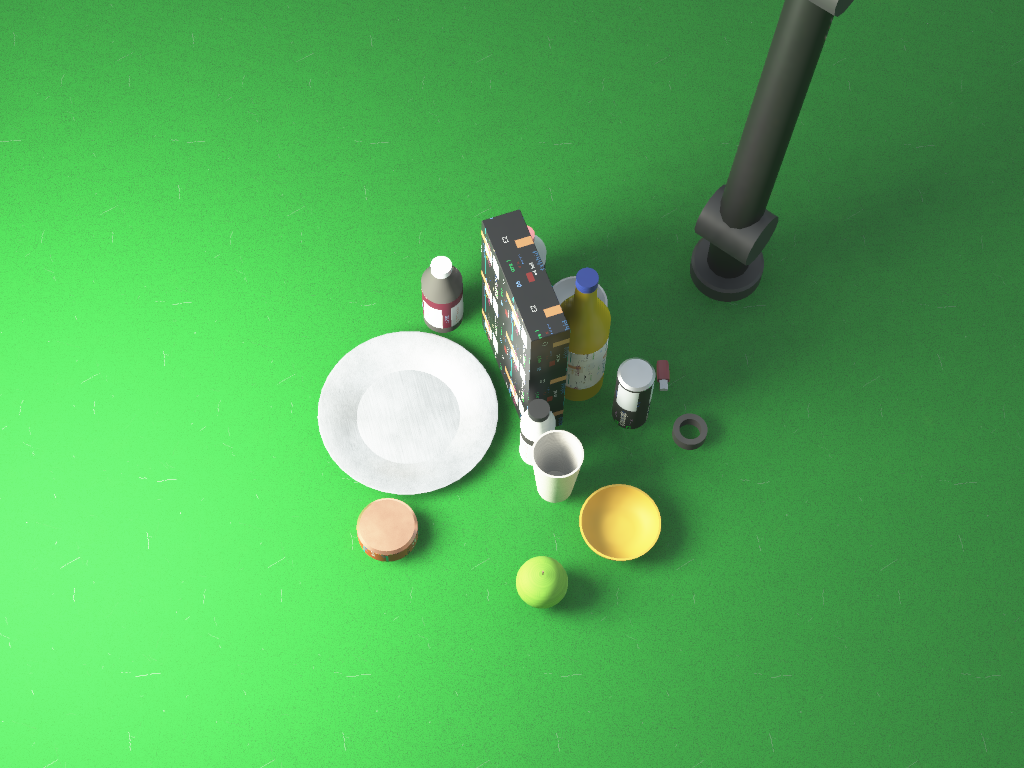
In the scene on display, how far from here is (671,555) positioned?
2590 millimetres

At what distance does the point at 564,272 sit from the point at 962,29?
795mm

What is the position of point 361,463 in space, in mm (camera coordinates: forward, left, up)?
(2632, 214, -113)

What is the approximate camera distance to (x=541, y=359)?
245.7 cm

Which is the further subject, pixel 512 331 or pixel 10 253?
pixel 10 253

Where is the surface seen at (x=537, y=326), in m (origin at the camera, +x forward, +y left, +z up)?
(2.408, -0.033, 0.075)

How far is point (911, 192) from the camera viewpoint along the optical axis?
2857mm

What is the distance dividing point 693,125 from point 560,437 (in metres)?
0.633

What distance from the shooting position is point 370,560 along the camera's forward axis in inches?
101.63

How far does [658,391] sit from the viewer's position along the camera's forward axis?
8.864 ft

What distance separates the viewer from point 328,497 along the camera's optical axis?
2.622 metres

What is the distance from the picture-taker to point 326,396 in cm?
266.9

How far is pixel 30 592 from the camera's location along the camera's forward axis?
8.381 feet

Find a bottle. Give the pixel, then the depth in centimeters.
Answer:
[586, 337], 252.0 centimeters

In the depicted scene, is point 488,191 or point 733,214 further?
point 488,191

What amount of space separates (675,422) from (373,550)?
47.3cm

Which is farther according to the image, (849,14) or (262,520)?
(849,14)

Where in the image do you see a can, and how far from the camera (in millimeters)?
(633, 393), 2563 millimeters

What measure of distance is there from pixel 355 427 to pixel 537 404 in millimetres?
295
